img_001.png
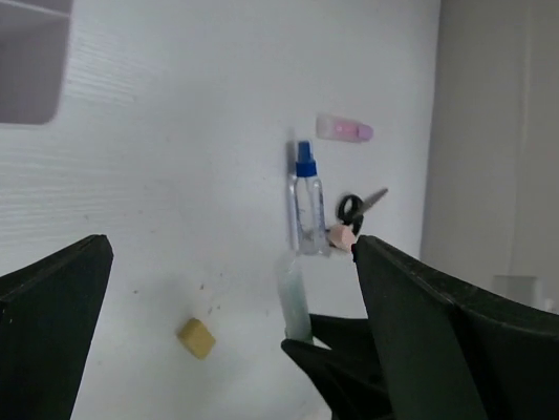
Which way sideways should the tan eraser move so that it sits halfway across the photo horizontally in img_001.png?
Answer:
right
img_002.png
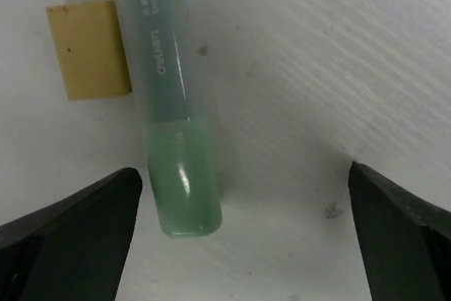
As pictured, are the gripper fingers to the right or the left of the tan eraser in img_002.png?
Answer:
right
